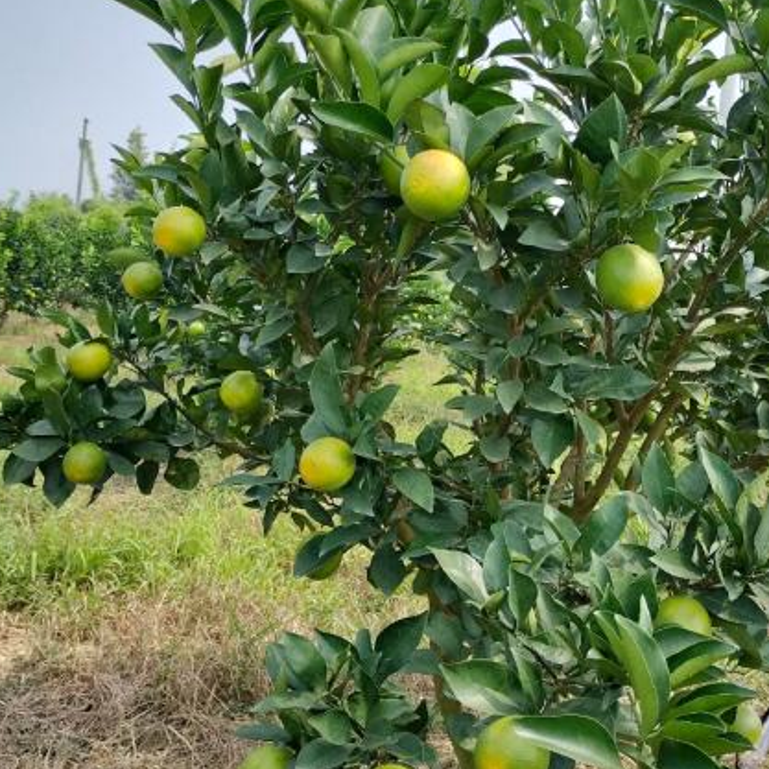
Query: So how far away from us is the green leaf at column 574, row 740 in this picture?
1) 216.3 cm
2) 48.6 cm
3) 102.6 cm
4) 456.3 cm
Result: 3
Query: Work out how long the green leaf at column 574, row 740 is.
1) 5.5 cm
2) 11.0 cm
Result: 2
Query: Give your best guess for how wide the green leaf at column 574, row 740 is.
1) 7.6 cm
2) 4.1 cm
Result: 2
